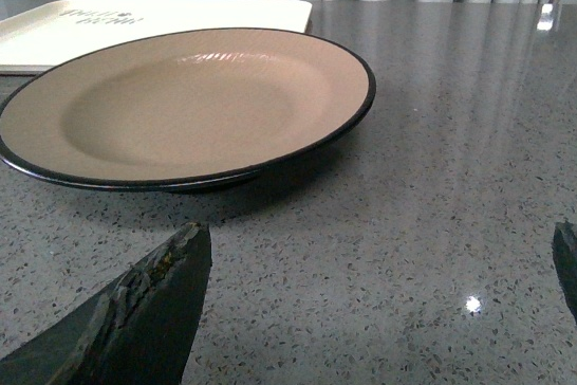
the plate seen at (x=196, y=108) left or right of hand = left
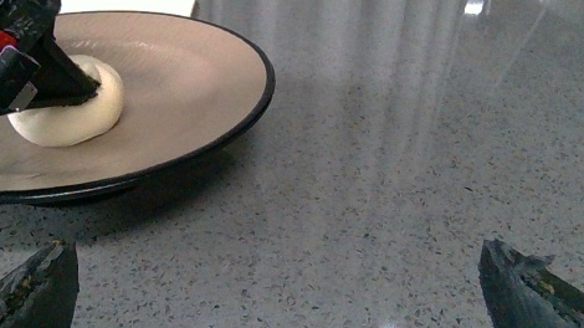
the plate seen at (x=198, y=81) left or right of hand = left
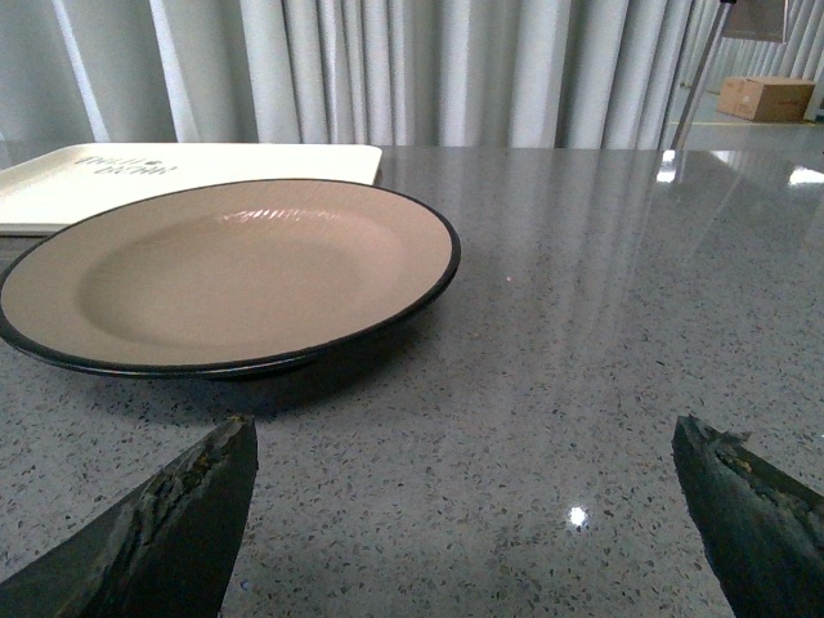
the plate seen at (x=255, y=276) left or right of hand = left
